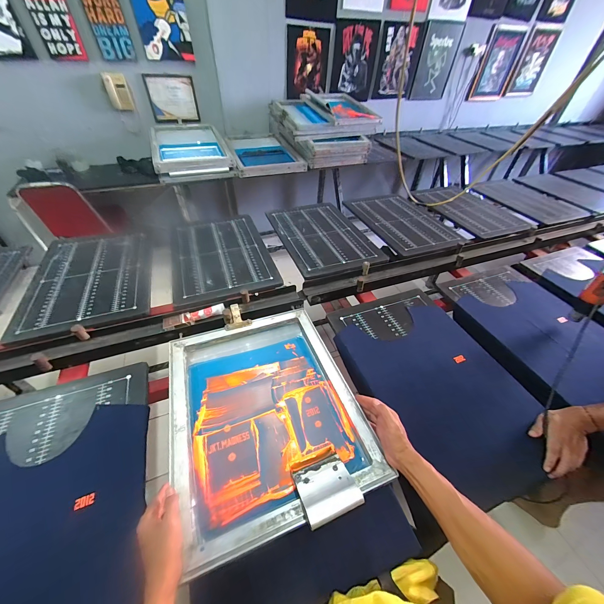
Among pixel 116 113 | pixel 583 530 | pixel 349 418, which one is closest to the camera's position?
pixel 349 418

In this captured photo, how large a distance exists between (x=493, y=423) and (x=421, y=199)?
1.317 m

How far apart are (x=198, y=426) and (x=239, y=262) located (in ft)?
2.065

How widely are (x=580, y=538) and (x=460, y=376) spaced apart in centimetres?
96.9

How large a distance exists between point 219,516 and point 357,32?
270.0 cm

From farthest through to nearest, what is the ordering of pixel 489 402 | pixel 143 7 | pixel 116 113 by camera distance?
pixel 116 113 → pixel 143 7 → pixel 489 402

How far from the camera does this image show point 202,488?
505 mm

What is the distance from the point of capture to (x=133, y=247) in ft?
3.597

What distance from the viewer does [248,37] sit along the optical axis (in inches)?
65.66

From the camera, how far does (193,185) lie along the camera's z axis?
6.775 feet

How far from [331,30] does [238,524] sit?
264.9cm

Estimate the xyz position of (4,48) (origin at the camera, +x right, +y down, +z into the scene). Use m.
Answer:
(-1.566, -1.336, 1.367)

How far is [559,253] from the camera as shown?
1.159 m

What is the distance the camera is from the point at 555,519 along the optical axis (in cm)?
103.3

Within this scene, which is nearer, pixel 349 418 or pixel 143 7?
pixel 349 418

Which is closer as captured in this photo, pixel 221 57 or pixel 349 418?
pixel 349 418

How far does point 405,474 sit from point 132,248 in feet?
4.017

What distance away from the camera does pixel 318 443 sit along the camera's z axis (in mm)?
574

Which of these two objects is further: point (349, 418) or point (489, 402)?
point (489, 402)

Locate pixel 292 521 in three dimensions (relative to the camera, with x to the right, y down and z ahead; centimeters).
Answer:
(-1.6, 38.5, 45.5)

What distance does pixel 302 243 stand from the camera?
45.30 inches

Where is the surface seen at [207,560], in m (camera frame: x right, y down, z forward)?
(-0.152, 0.415, 0.417)

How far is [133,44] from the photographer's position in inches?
60.12
